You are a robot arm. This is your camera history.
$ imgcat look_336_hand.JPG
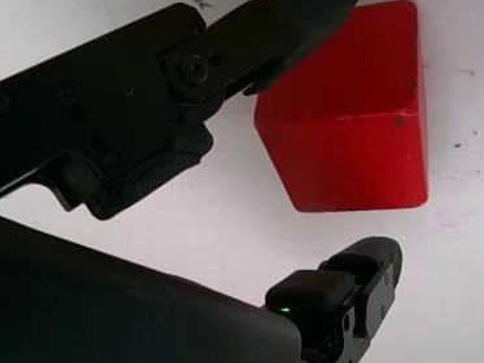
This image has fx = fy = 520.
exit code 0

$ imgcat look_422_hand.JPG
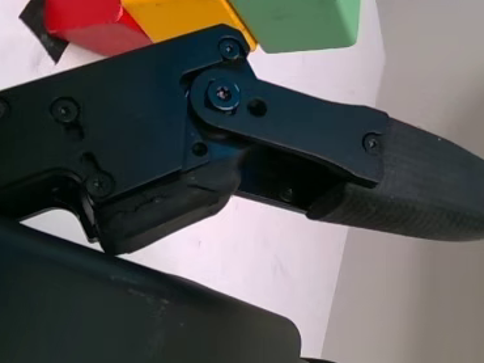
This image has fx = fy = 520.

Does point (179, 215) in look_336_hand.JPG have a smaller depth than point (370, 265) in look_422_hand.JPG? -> yep
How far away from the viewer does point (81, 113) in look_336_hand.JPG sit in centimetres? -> approximately 8.2 cm
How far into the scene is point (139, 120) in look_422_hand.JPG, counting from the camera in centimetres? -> approximately 8.5 cm
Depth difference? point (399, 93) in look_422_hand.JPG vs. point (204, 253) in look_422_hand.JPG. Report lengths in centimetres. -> approximately 80.3 cm
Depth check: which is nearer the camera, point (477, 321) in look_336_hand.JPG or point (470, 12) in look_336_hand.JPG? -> point (470, 12) in look_336_hand.JPG
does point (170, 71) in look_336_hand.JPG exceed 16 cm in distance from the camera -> nope
